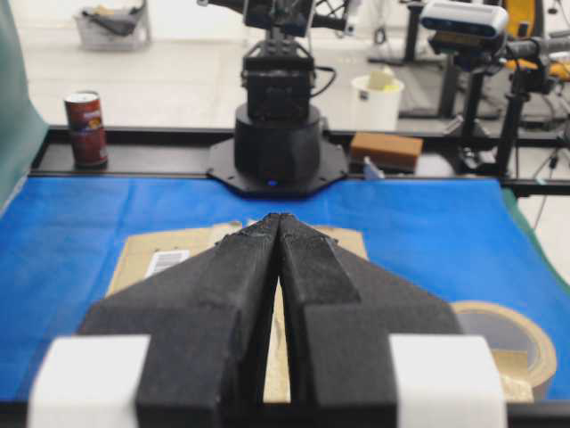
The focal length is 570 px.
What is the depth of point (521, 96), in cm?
78.6
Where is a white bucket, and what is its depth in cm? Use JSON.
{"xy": [377, 102], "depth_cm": 252.6}
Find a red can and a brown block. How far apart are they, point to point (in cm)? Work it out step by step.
Red can: pixel (86, 128), depth ~ 82.2 cm
Brown block: pixel (386, 149), depth ~ 84.4 cm
Offset across the image ~ 44.1 cm
Depth offset = 84.4 - 82.2 = 2.2 cm
Straight-line distance = sqrt(offset across the image**2 + depth offset**2) = sqrt(44.1**2 + 2.2**2) = 44.2 cm
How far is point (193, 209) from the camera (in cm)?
72.1
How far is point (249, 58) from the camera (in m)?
0.72
